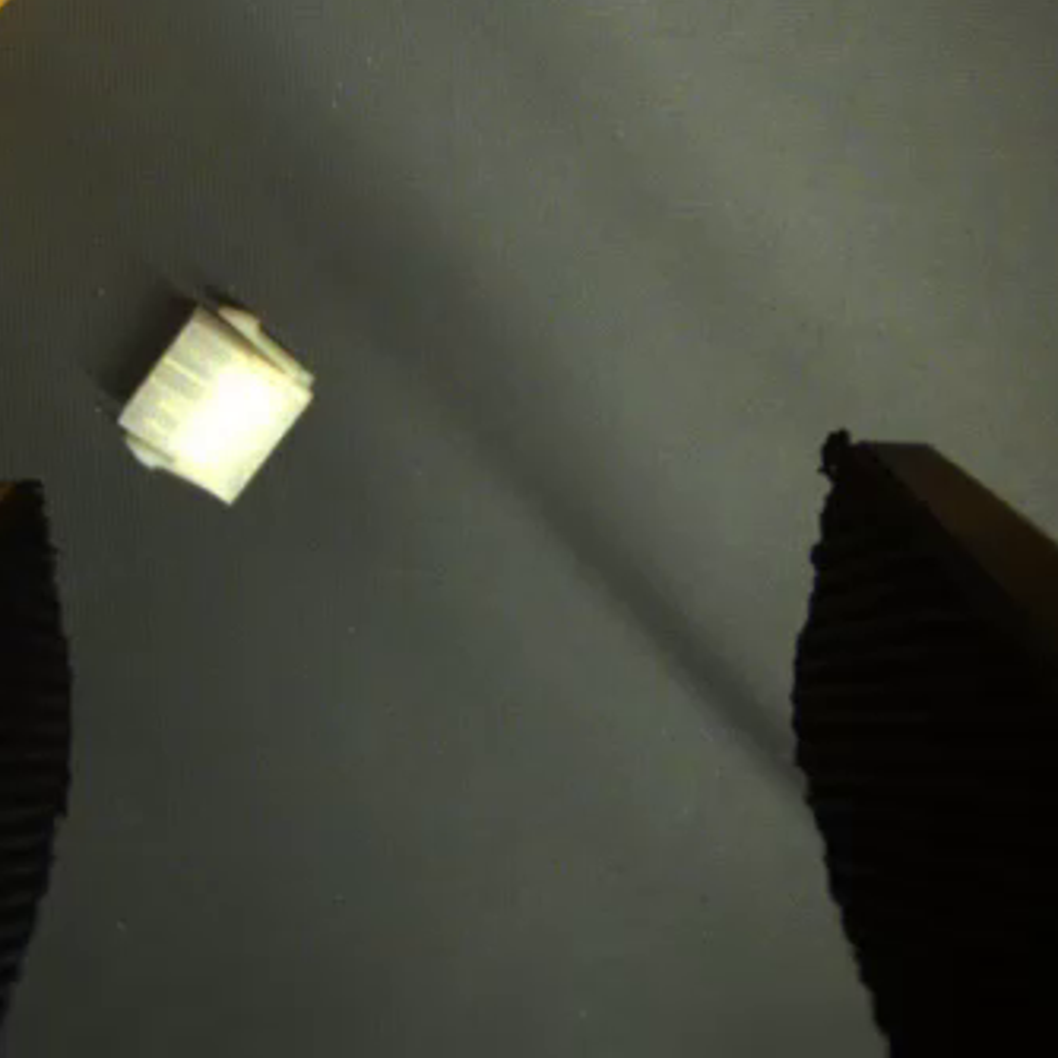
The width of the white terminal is 0.021 metres.
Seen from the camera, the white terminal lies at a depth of 0.284 metres.
